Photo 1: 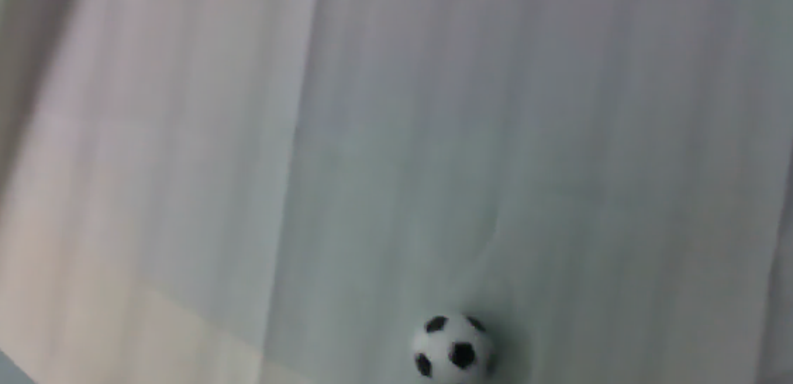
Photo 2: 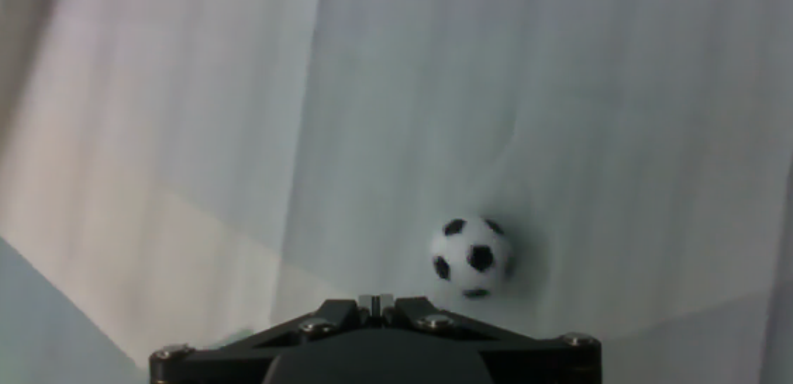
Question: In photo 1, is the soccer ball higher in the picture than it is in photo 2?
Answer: no

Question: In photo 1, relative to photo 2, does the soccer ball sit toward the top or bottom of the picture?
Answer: bottom

